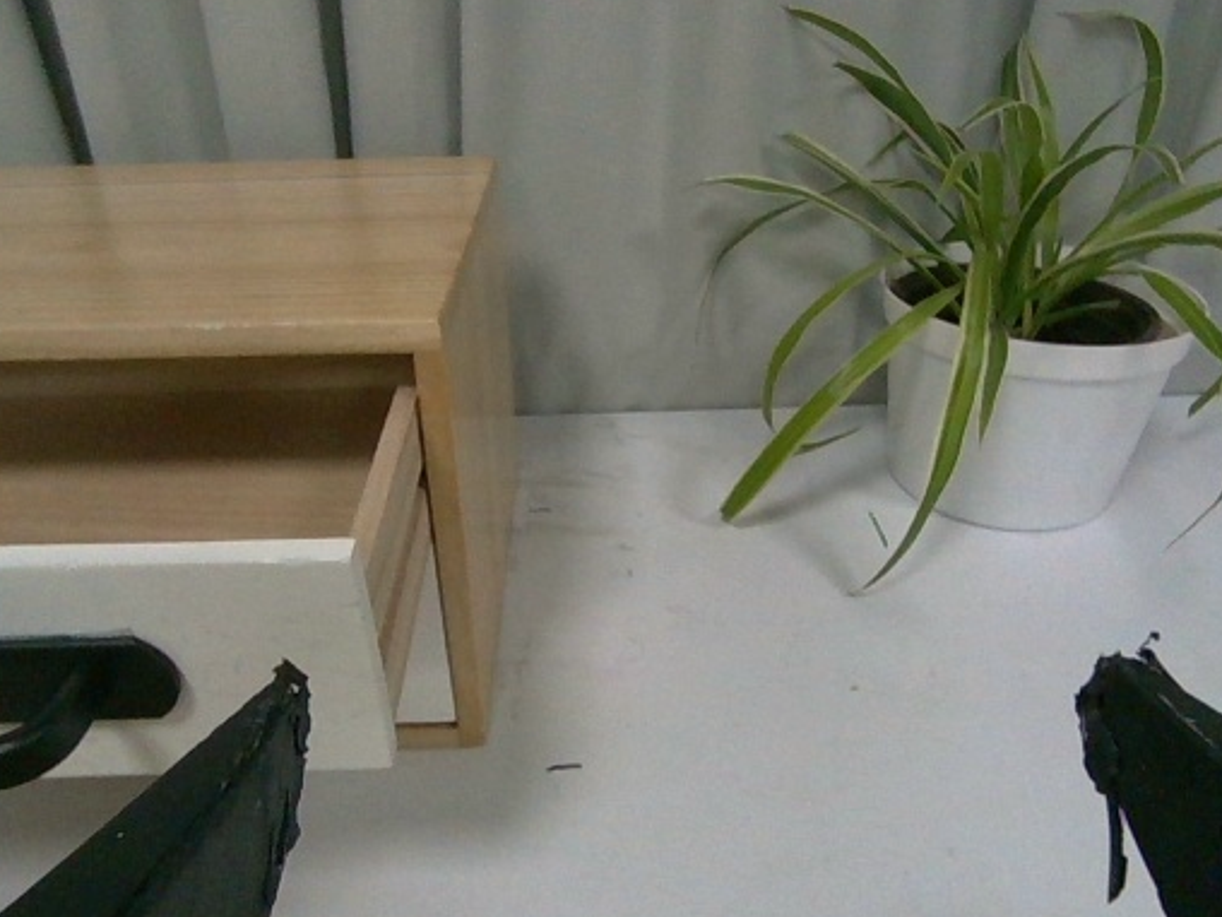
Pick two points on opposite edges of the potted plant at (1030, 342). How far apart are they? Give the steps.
True span ~ 27.4 cm
Endpoints: (1029, 524), (1033, 50)
Span in the image = sqrt((1033 - 1029)**2 + (524 - 50)**2) = 474 px
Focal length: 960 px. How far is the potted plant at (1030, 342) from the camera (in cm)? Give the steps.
Distance = focal length * true span / span in the image = 960 * 27.4 / 474 = 55.5 cm
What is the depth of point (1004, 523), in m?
0.561
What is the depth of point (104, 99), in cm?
56.0
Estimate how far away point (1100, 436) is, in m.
0.522
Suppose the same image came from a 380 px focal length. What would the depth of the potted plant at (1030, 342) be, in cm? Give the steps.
Distance = focal length * true span / span in the image = 380 * 27.4 / 474 = 22.0 cm
